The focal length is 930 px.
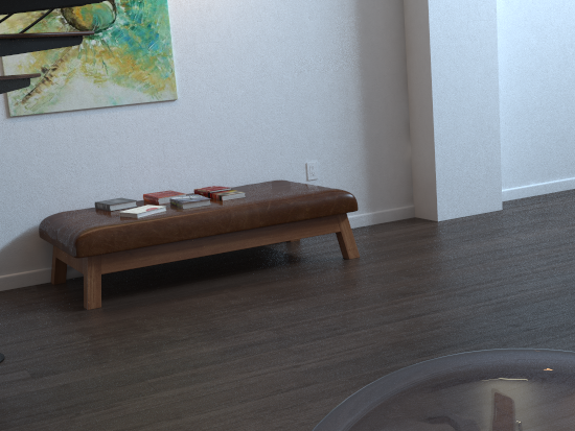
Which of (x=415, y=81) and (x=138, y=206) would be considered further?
(x=415, y=81)

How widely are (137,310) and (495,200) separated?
3.24 meters

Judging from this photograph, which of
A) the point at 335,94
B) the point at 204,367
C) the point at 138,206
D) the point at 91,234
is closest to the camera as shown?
the point at 204,367

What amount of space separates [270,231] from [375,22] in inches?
80.1

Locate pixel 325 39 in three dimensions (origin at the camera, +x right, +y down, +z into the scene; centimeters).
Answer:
(27, -124, 661)

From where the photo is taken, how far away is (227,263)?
19.7 feet

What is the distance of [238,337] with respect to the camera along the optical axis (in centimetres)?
435

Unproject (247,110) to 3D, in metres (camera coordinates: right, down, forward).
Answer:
(-0.28, -0.72, 6.39)

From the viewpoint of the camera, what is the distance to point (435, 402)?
723 mm

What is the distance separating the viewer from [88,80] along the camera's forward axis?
231 inches

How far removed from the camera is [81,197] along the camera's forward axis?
592 cm

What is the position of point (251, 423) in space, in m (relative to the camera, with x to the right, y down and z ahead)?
(-0.13, 0.75, 3.29)

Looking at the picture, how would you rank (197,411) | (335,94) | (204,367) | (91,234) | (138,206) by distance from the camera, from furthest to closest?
1. (335,94)
2. (138,206)
3. (91,234)
4. (204,367)
5. (197,411)

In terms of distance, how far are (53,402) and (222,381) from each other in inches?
26.8

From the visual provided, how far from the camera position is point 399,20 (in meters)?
6.87

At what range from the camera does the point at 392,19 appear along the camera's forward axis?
6.84 meters

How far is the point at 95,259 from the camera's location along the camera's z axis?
5122mm

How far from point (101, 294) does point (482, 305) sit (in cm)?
222

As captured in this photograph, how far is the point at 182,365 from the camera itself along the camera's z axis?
3.99 m

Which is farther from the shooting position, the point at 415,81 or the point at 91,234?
the point at 415,81

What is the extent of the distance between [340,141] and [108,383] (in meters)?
3.37

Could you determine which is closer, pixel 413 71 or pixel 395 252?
pixel 395 252

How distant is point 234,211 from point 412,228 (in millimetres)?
1747
